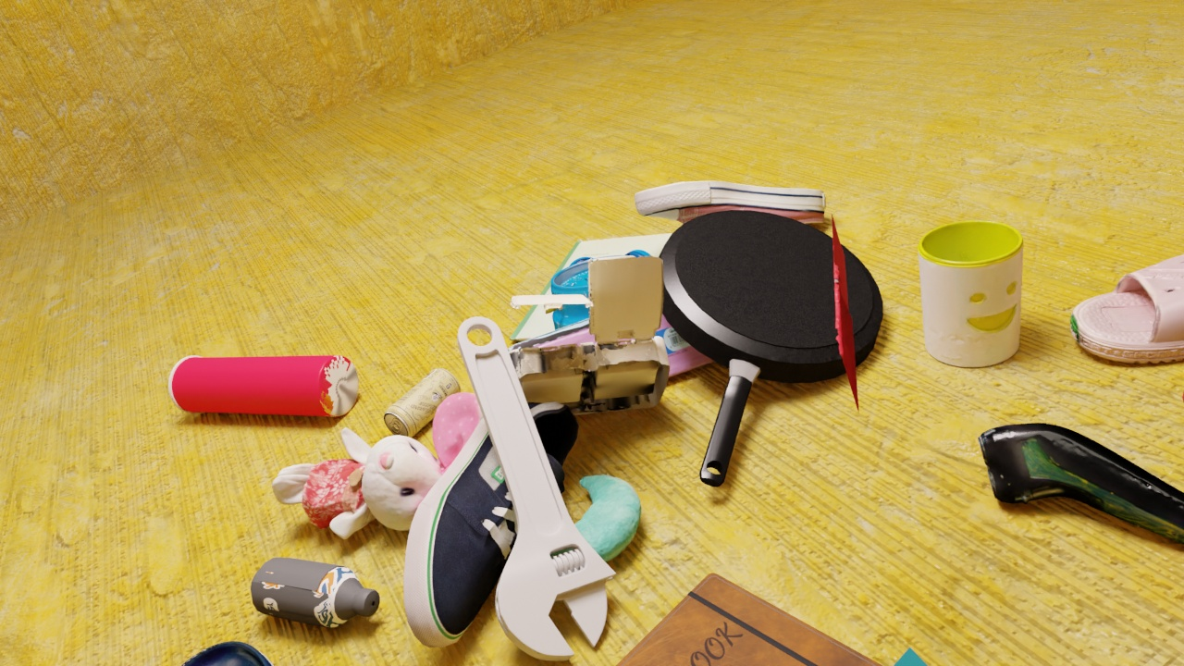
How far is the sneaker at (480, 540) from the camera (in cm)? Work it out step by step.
Edges: (565, 405), (412, 631)
Actual span across the line of sight ≈ 21.2 cm
Apparent span = √((565 - 412)² + (631 - 405)²) = 273 px
Focal length ≈ 850 px
Distance from the camera = focal length · actual span / apparent span = 850 · 21.2 / 273 = 66.0 cm
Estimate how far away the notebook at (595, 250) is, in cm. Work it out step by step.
Edges: (511, 339), (664, 233)
Actual span across the line of sight ≈ 22.9 cm
Apparent span = √((664 - 511)² + (339 - 233)²) = 186 px
Distance from the camera = focal length · actual span / apparent span = 850 · 22.9 / 186 = 104.7 cm
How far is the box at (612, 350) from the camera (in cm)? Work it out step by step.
Edges: (510, 354), (667, 354)
Actual span across the line of sight ≈ 13.7 cm
Apparent span = 667 - 510 = 157 px
Distance from the camera = focal length · actual span / apparent span = 850 · 13.7 / 157 = 74.2 cm
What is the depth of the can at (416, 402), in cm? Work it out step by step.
Edges: (390, 431), (454, 376)
Actual span across the line of sight ≈ 8.8 cm
Apparent span = √((454 - 390)² + (431 - 376)²) = 84 px
Distance from the camera = focal length · actual span / apparent span = 850 · 8.8 / 84 = 89.0 cm
